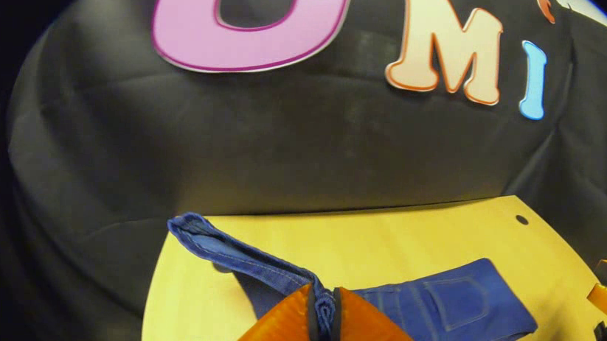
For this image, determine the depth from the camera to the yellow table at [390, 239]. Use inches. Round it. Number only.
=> 18
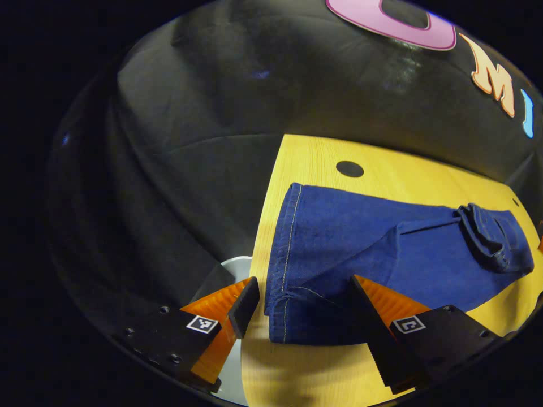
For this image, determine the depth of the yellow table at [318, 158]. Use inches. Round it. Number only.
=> 13
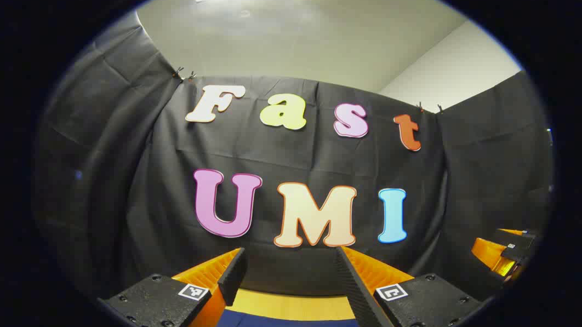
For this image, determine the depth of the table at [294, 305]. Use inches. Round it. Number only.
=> 19
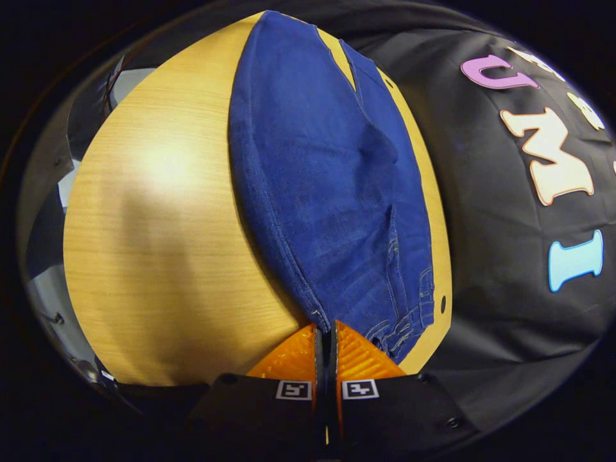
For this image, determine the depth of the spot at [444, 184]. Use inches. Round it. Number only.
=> 21
